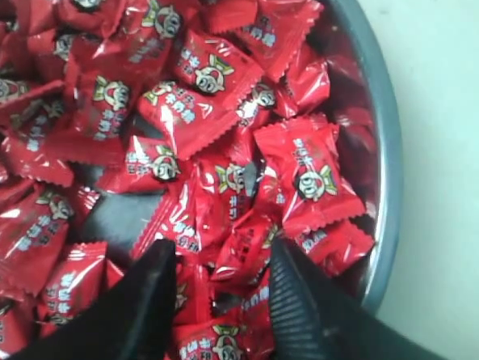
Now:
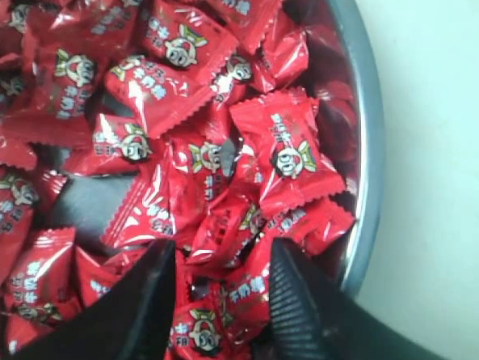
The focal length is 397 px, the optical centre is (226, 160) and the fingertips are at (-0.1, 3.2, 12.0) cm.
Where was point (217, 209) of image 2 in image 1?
[240, 228]
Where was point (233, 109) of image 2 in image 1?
[257, 133]
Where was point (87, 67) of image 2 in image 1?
[123, 92]
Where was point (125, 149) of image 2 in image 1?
[156, 169]
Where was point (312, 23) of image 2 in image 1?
[333, 54]
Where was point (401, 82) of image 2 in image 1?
[418, 107]
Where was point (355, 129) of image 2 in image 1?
[374, 154]
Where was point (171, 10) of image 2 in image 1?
[202, 41]
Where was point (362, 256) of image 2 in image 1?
[381, 277]
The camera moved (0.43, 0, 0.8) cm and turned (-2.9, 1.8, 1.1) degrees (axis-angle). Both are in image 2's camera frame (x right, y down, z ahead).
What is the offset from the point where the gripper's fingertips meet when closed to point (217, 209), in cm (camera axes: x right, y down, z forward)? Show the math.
Same point in image 1: (240, 228)
Lens distortion: small
Without the rotation = (240, 228) rotated by (2.9, -1.8, -1.1) degrees = (229, 207)
Parallax in x = 229 - 217 = 12 px
Pixels from centre = 229 - 226 = 3 px
Depth = (focal length * move right - pixels from centre * move ahead) / parallax = (397 * 0.43 - 3 * 0.8) / 12 = (170.71 - 2.4) / 12 = 168.31 / 12 = 14.0 cm
Right of the camera = (x - centre x) * depth / focal length = (217 - 226) * 14.0 / 397 = -0.3 cm
Down from the camera = (y - centre y) * depth / focal length = (209 - 160) * 14.0 / 397 = 1.7 cm
Offset = (right, down, depth) - fingertips = (-0.3, 1.7, 14.0) - (-0.1, 3.2, 12.0) = (-0.2, -1.5, 2.0) cm
Between the fingers? no
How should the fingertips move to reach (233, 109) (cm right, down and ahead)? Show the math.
Same point in image 1: (257, 133)
Lens distortion: small
Without the rotation = (257, 133) rotated by (2.9, -1.8, -1.1) degrees = (244, 112)
Parallax in x = 244 - 233 = 11 px
Pixels from centre = 244 - 226 = 18 px
Depth = (focal length * move right - pixels from centre * move ahead) / parallax = (397 * 0.43 - 18 * 0.8) / 11 = (170.71 - 14.4) / 11 = 156.31 / 11 = 14.2 cm
Right of the camera = (x - centre x) * depth / focal length = (233 - 226) * 14.2 / 397 = 0.3 cm
Down from the camera = (y - centre y) * depth / focal length = (109 - 160) * 14.2 / 397 = -1.8 cm
Offset = (right, down, depth) - fingertips = (0.3, -1.8, 14.2) - (-0.1, 3.2, 12.0) = (0.4, -5.0, 2.2) cm
Between the fingers? no
